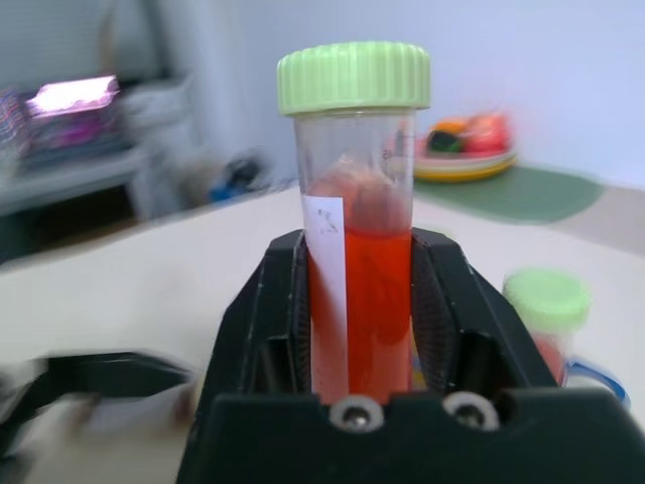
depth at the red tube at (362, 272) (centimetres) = 8
